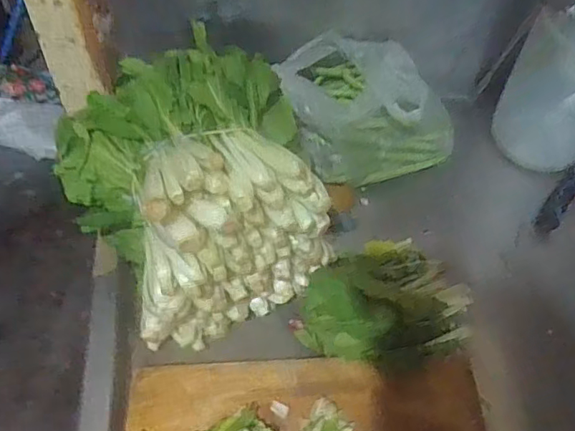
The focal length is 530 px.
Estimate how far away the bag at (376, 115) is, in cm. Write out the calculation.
Edge pixels: (330, 31), (383, 181)
Real span ≈ 21.0 cm
Span in the image = √((383 - 330)² + (181 - 31)²) = 159 px
Distance = focal length × real span / span in the image = 530 × 21.0 / 159 = 70.0 cm
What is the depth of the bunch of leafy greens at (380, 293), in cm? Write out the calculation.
Edge pixels: (301, 301), (470, 301)
Real span ≈ 18.0 cm
Span in the image = 470 - 301 = 169 px
Distance = focal length × real span / span in the image = 530 × 18.0 / 169 = 56.4 cm
